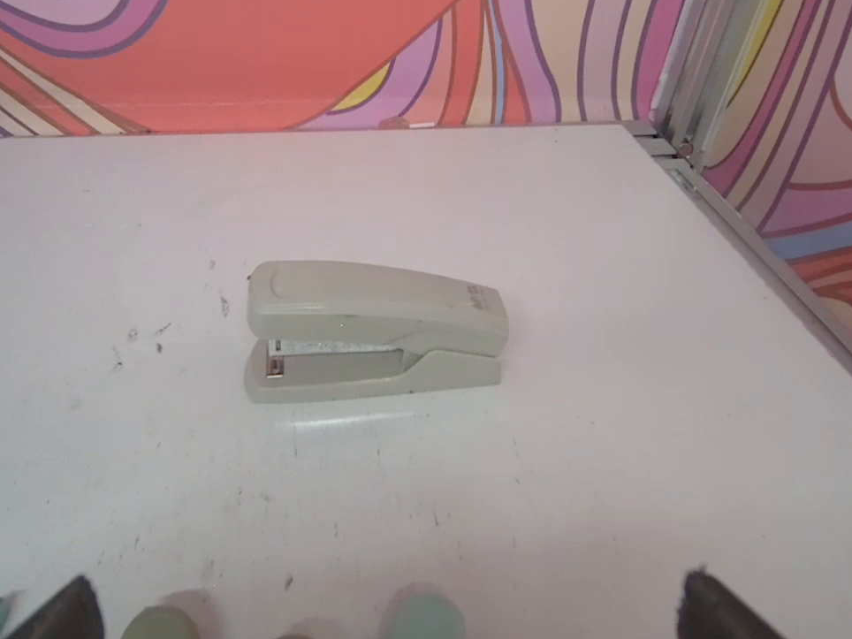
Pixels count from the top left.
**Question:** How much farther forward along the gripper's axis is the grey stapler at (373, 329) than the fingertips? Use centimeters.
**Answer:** Approximately 14 cm.

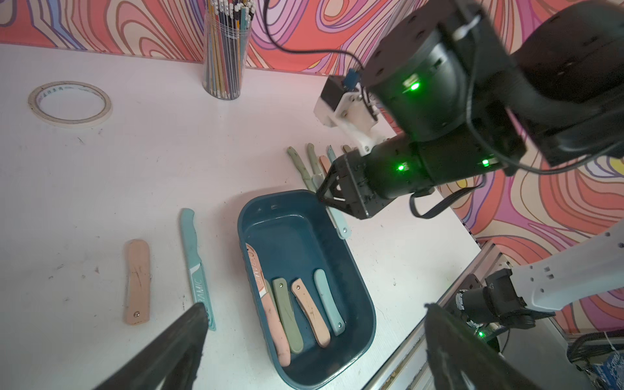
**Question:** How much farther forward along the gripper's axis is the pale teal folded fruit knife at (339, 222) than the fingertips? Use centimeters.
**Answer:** Approximately 24 cm.

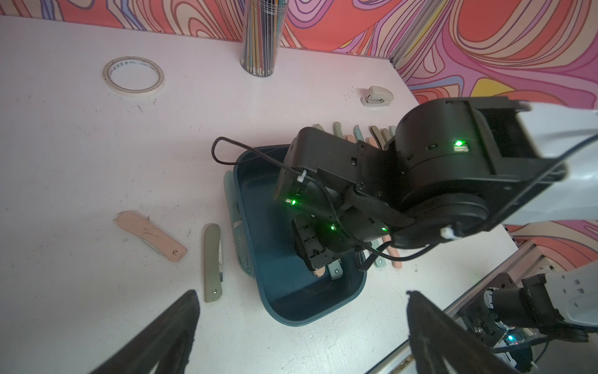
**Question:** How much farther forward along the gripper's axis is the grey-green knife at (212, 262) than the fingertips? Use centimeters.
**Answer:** Approximately 15 cm.

